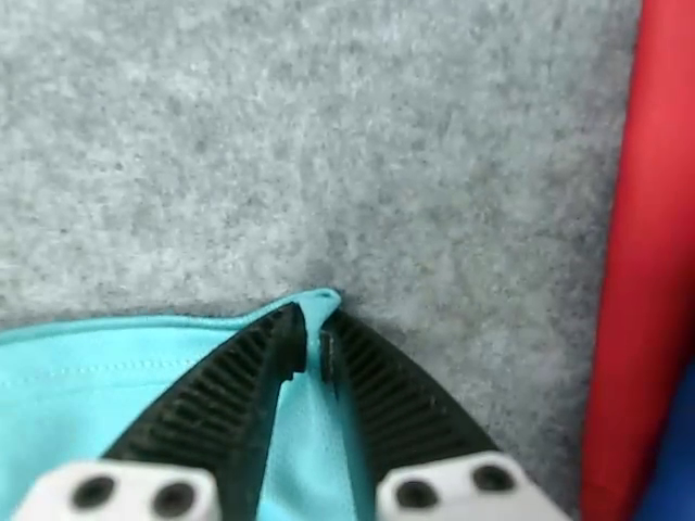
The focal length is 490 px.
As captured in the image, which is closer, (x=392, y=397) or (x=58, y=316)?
(x=392, y=397)

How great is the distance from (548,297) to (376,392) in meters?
0.050

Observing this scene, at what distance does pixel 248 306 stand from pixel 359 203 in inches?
1.52

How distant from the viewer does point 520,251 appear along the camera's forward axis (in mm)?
114

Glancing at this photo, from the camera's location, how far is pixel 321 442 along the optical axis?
0.414ft

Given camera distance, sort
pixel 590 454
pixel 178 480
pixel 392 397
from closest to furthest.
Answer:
1. pixel 178 480
2. pixel 392 397
3. pixel 590 454

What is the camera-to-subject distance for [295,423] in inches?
4.92

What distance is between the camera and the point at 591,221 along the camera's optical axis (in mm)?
111

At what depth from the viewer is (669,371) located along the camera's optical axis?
103 mm

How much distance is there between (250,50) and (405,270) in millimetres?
60

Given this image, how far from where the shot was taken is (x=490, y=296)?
0.118 metres

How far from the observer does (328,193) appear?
0.370 feet

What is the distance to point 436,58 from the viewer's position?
10.2cm

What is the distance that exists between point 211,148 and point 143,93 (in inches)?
0.71

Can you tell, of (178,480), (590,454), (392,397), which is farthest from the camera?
(590,454)

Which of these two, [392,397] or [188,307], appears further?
[188,307]

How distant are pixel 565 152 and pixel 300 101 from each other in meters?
0.058

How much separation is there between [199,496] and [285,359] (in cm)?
4.1

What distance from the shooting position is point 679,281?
0.100 metres

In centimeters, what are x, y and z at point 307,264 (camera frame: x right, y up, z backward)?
(-0.8, -0.3, -11.9)

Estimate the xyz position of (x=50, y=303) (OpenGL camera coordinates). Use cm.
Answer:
(-7.4, -1.3, -12.7)

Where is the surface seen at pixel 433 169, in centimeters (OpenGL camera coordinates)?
(2.1, 1.8, -11.0)

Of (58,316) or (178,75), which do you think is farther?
(58,316)
